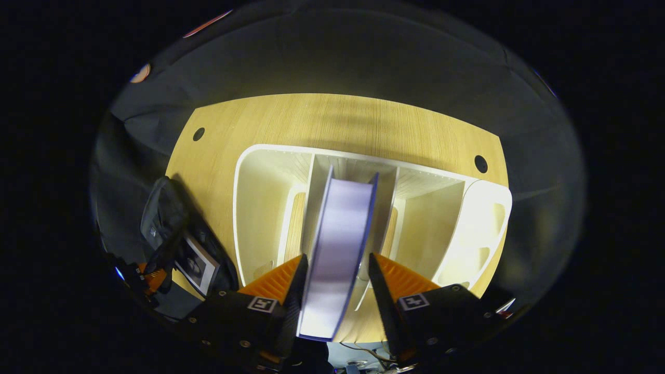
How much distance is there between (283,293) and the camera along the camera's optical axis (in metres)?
0.08

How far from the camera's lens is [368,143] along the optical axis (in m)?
0.34

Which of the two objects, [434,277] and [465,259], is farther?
[465,259]

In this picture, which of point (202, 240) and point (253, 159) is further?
point (202, 240)

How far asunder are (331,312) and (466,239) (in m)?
0.39

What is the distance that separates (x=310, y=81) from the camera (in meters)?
0.30

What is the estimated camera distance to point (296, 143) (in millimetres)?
349

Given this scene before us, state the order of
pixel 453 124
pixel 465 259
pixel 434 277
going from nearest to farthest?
pixel 434 277
pixel 465 259
pixel 453 124

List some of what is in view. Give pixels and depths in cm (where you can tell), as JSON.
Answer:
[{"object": "book", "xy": [340, 234], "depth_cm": 9.4}, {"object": "schoolbag", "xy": [166, 218]}]

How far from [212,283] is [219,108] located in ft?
1.96

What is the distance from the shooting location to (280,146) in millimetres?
150

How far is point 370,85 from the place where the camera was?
0.948ft

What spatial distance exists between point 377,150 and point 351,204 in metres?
0.27

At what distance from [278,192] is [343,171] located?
0.15 m

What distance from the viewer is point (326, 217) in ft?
0.32

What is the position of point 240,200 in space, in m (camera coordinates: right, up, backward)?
(-0.108, -0.012, -0.171)

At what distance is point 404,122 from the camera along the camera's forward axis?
1.124 ft

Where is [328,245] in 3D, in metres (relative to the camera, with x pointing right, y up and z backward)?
(-0.003, -0.036, -0.093)
